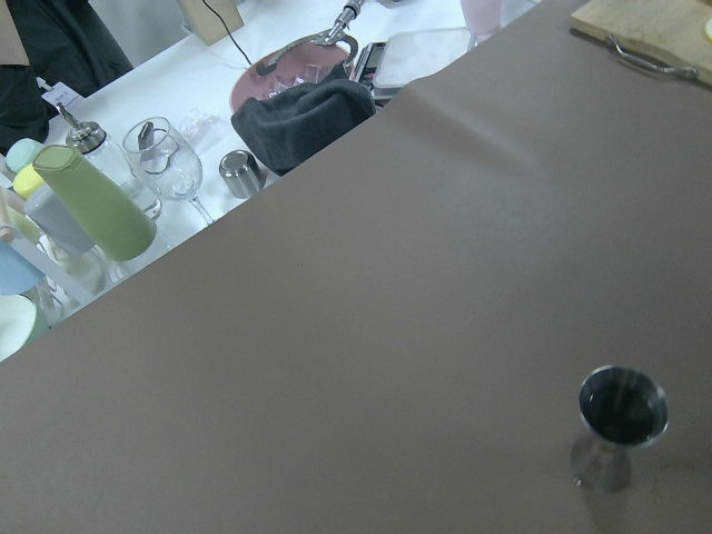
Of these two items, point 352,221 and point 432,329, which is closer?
point 432,329

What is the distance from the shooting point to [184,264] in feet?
1.99

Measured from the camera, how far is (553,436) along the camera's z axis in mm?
403

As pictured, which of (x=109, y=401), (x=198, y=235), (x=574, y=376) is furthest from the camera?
(x=198, y=235)

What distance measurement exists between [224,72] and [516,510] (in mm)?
936

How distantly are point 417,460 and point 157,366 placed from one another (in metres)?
0.29

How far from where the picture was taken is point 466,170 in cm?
58.0

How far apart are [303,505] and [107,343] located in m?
0.29

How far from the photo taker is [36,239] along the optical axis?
68.6cm

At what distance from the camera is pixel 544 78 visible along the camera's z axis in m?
0.63

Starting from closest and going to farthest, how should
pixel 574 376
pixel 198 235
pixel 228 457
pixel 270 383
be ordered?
pixel 574 376 → pixel 228 457 → pixel 270 383 → pixel 198 235

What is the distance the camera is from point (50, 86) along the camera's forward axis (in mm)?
1119

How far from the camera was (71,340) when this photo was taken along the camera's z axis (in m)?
0.58

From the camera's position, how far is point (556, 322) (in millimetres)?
456

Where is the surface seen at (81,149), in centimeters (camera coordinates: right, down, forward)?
(-37.4, -16.4, 70.3)

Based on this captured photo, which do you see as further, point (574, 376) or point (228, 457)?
point (228, 457)

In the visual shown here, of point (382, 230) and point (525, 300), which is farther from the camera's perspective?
point (382, 230)

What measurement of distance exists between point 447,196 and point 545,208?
0.336 feet

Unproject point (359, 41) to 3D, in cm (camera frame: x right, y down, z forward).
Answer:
(0.6, -42.5, 96.3)

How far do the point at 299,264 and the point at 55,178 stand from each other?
280 mm

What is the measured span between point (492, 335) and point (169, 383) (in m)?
0.32

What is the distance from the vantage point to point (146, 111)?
3.339 feet

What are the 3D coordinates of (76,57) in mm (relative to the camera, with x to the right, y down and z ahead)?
(-624, -473, 1147)
